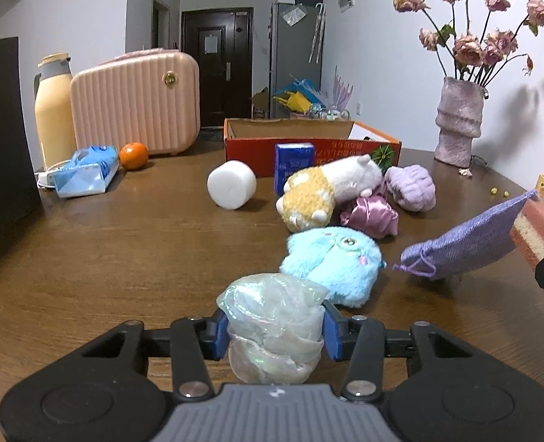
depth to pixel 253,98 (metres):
4.476
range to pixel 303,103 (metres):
2.563
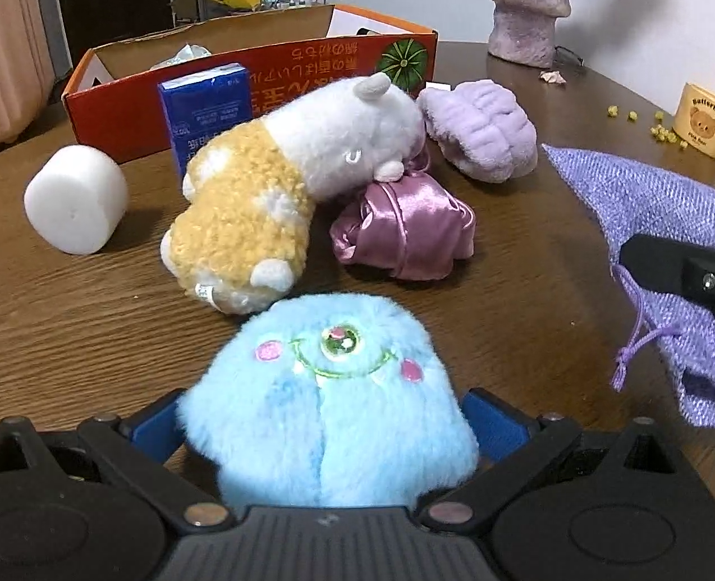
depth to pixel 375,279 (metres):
0.205
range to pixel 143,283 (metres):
0.197
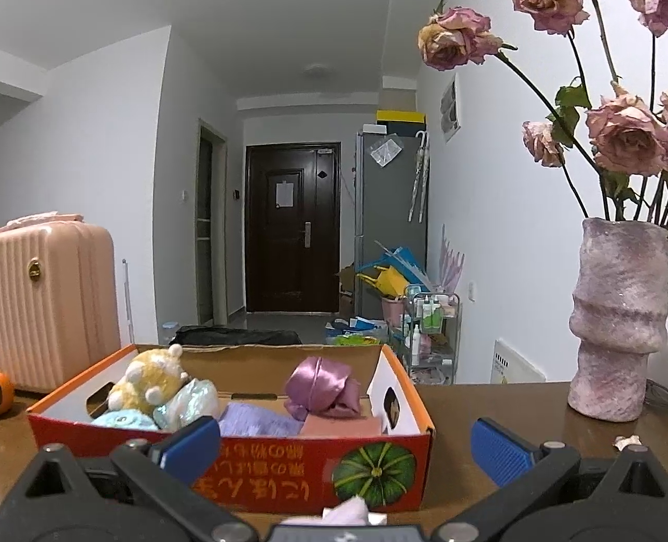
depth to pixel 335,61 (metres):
3.407
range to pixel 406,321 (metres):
2.164
